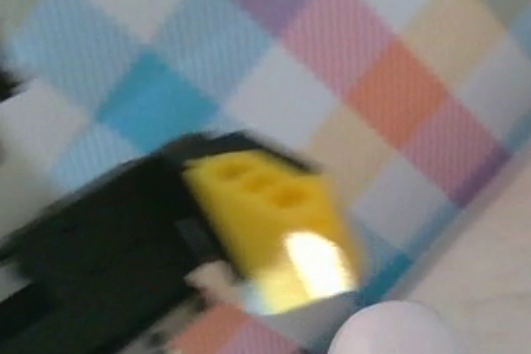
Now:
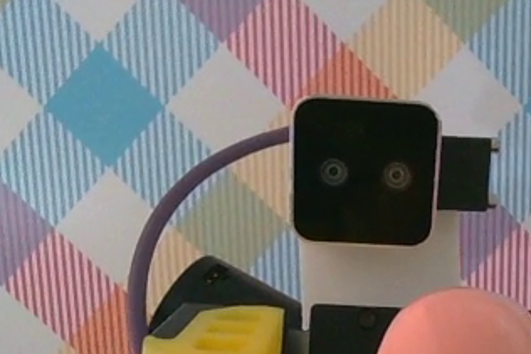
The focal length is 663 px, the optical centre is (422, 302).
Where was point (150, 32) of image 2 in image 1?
out of view
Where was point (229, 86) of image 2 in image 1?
out of view
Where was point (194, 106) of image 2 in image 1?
out of view
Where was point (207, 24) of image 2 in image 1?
out of view
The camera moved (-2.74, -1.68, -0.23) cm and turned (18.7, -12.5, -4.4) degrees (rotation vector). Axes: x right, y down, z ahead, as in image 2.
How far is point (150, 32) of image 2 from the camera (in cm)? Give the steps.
Same point in image 1: out of view, so can't triangulate
Depth by eye: about 66.2 cm
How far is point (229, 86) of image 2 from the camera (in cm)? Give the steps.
Same point in image 1: out of view, so can't triangulate
Depth by eye: about 67.4 cm
